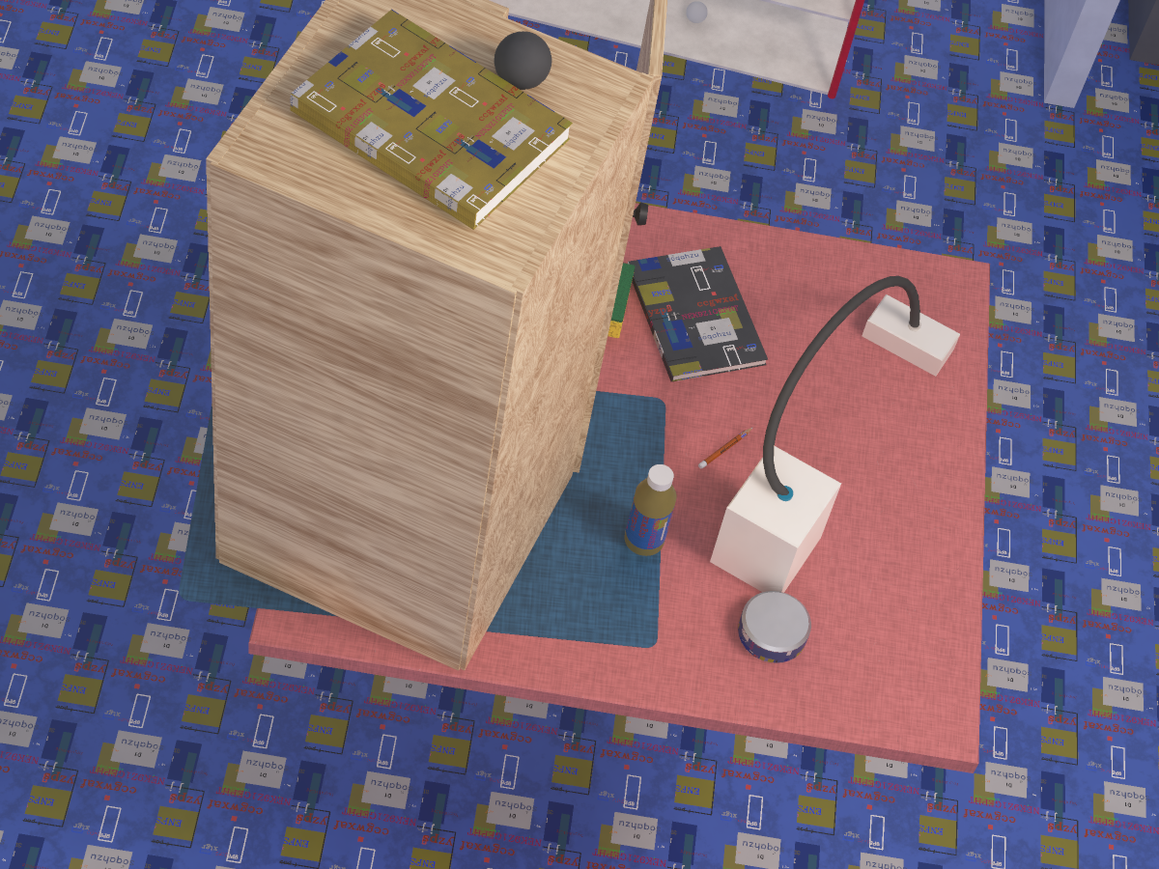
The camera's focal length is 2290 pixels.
The pen at (724,448) sits 2.93 m from the camera.
The depth at the ball at (522,60) is 2.23 m.
Comparing how far point (1144,550) and point (770,500) are from the camera, the farther is point (1144,550).
The camera sees the book at (696,314) at a depth of 3.04 m.
The ball at (522,60) and the book at (696,314) sit about 0.87 m from each other.
The distance from the camera to the bottle at (651,512) is 2.75 m.
The picture puts point (708,297) at a depth of 3.06 m.
The camera's distance to point (747,530) comes out to 2.75 m.
